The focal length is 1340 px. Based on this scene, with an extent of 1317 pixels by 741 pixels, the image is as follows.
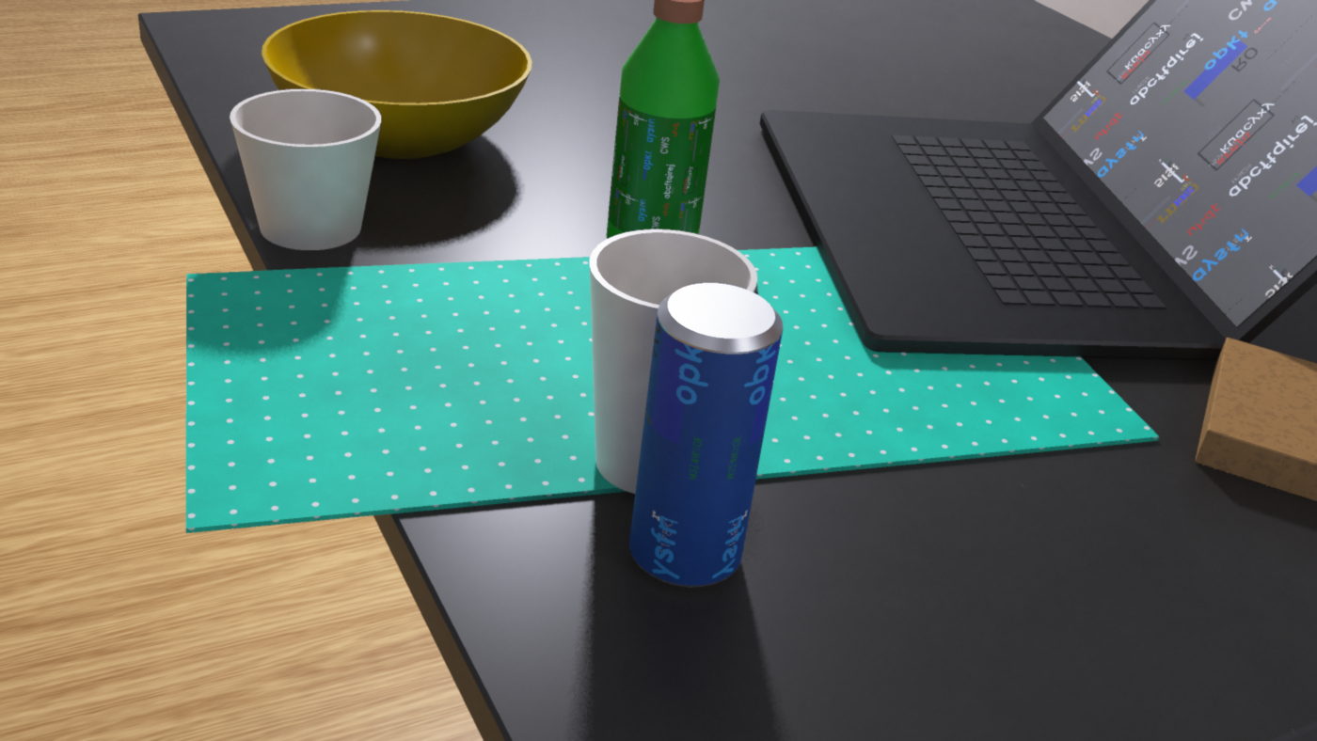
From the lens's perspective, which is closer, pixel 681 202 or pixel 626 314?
pixel 626 314

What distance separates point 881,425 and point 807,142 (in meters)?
0.362

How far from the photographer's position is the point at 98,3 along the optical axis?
345.5 cm

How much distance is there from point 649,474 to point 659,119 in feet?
0.997

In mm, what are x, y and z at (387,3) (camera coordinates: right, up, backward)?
(-253, 342, -1249)

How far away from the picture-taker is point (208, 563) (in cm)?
175.1

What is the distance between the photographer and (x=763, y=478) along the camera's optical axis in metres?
0.689

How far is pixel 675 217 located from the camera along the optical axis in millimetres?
855

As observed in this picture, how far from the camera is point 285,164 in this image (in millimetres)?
795

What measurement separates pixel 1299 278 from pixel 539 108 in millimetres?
571

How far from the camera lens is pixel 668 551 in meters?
0.598

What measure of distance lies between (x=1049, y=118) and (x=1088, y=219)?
16.9 centimetres

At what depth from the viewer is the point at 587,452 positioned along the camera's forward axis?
0.686 meters

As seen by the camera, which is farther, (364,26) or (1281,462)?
(364,26)

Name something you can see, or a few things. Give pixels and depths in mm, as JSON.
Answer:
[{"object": "can", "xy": [703, 432], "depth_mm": 561}, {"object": "bowl", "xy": [405, 73], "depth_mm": 1047}]

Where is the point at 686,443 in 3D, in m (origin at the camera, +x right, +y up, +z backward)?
(0.012, -0.031, -0.566)

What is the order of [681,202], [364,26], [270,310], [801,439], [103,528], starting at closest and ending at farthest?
[801,439], [270,310], [681,202], [364,26], [103,528]

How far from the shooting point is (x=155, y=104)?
9.704 feet
